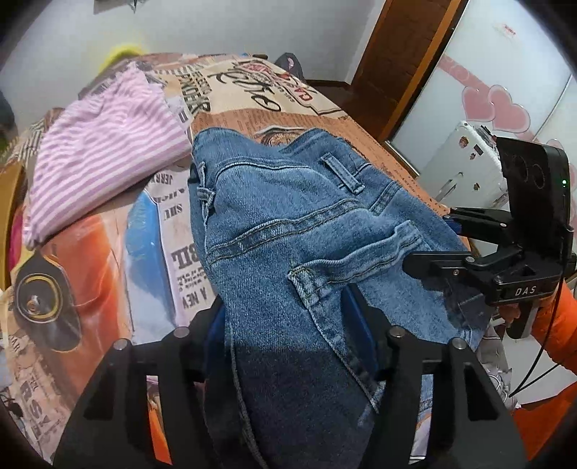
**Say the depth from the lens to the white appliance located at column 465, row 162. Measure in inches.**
about 27.4 inches

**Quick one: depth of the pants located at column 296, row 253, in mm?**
about 112 millimeters

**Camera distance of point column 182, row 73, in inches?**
about 17.9 inches

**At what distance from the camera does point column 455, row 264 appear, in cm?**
about 11.8 centimeters

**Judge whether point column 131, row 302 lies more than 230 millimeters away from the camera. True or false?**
false

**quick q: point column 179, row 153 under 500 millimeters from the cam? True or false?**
true

